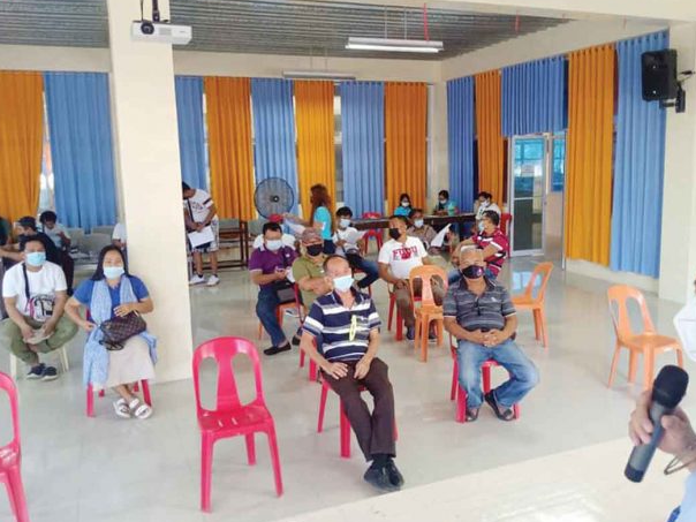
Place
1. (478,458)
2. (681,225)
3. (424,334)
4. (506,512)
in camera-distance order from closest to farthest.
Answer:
(506,512) → (478,458) → (424,334) → (681,225)

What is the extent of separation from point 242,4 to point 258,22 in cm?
88

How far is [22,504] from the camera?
8.43ft

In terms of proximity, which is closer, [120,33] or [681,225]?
[120,33]

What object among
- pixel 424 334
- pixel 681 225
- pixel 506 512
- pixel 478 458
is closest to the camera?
pixel 506 512

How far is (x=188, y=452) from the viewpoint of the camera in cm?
345

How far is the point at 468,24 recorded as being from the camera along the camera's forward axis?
7722mm

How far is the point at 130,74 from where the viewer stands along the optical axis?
416 cm

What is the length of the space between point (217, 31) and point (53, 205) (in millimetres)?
3635

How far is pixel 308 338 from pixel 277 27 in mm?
5527

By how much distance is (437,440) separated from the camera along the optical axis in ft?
11.4

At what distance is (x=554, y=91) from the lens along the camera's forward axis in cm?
812

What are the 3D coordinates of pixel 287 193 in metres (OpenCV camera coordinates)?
(-0.82, -0.93, 8.45)

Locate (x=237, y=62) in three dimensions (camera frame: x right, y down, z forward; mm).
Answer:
(-1696, -3059, 9567)

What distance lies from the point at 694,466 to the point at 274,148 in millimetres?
9209

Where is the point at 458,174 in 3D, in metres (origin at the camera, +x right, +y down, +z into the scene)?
(1.87, -1.47, 10.48)

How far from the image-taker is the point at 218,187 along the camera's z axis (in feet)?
31.8

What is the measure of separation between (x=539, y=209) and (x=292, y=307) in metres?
5.88

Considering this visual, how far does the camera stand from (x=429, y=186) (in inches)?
438

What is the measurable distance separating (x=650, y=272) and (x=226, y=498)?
566 centimetres

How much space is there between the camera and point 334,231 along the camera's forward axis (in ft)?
24.9

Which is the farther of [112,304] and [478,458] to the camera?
[112,304]

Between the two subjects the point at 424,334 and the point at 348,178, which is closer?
the point at 424,334
